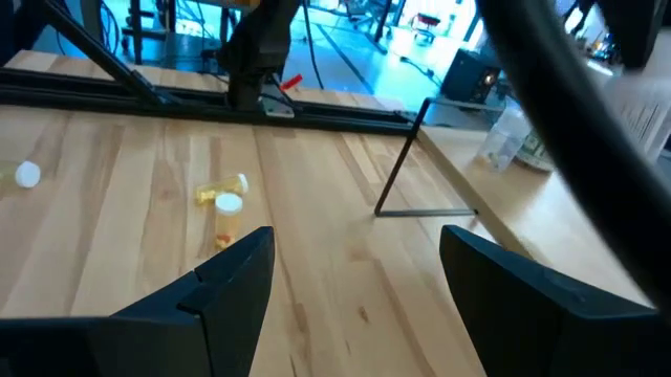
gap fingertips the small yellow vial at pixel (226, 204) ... 26.2 centimeters
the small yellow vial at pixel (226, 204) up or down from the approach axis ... down
